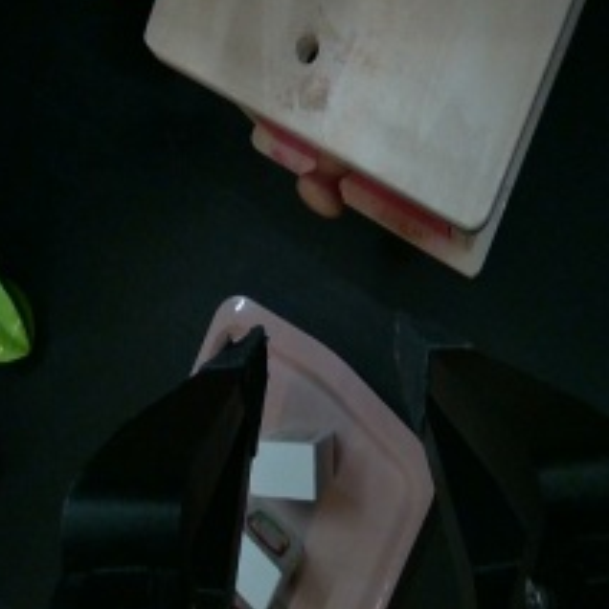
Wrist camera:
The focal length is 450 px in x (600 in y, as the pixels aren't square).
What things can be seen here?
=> A pink tray, pale blocky objects, a wooden board with a hole, reddish pieces under the board, a green object and two dark gripper fingers.
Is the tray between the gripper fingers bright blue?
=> No, it's pink.
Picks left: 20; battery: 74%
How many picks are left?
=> 20 picks
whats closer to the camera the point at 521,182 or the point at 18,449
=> It's the point at 521,182.
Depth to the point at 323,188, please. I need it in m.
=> About 0.210 meters from the camera.
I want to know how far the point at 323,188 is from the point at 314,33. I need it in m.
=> The distance is about 0.058 meters.
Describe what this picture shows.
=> A dim view from above, past two dark gripper fingers, shows a dark surface with a pink tray holding pale blocky objects, a wooden board with reddish items beneath it, and part of something green at the left edge.
